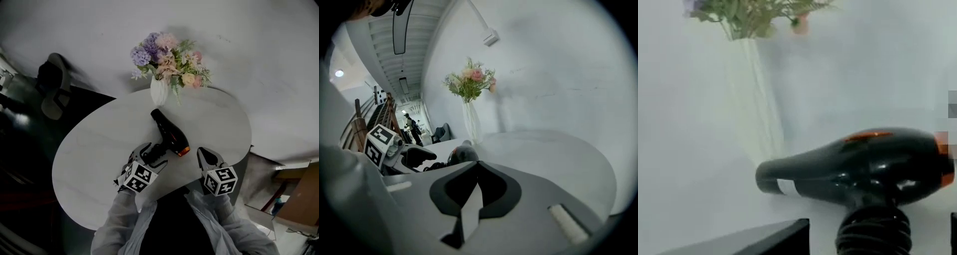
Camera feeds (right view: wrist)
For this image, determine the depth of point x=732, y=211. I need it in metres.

It's 0.244 metres away.

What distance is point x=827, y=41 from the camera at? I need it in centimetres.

45.3 centimetres, roughly.

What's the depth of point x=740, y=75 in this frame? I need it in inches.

Close to 9.6 inches.

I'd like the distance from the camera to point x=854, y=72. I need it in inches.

I'd say 19.1 inches.

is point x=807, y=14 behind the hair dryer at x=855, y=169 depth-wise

Yes

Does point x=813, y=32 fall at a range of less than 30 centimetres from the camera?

No

